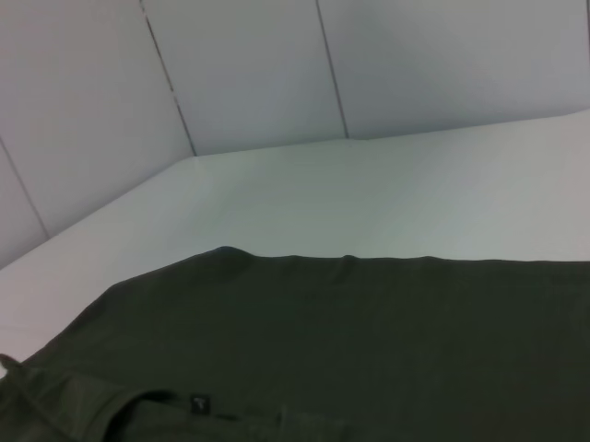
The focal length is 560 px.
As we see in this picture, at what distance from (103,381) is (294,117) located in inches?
27.06

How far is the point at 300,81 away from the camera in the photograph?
1.018 m

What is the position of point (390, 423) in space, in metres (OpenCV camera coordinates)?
(0.059, 0.132, 0.368)

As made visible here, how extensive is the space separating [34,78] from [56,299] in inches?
16.66

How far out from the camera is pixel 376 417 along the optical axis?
1.234ft

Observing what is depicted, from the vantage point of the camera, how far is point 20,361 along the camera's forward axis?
1.915 feet

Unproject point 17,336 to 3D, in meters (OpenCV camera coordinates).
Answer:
(-0.323, 0.130, 0.644)

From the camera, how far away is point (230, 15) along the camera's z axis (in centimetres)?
102.1

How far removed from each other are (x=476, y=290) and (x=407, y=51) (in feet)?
1.746

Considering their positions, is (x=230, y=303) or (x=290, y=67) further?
(x=290, y=67)

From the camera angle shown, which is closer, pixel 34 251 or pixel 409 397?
pixel 409 397

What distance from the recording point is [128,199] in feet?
3.451

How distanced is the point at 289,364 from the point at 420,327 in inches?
4.39

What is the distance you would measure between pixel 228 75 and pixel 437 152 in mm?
464

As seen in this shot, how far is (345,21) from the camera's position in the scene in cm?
92.2

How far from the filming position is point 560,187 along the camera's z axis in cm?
62.5

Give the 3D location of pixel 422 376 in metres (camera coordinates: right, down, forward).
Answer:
(0.088, 0.110, 0.403)

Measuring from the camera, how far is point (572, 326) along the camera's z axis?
0.410m

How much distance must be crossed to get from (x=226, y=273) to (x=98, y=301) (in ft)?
0.507

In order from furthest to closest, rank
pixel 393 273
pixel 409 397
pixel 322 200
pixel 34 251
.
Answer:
pixel 34 251 → pixel 322 200 → pixel 393 273 → pixel 409 397

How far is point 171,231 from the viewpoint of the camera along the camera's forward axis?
82.9 centimetres

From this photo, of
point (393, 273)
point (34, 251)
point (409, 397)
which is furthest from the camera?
point (34, 251)
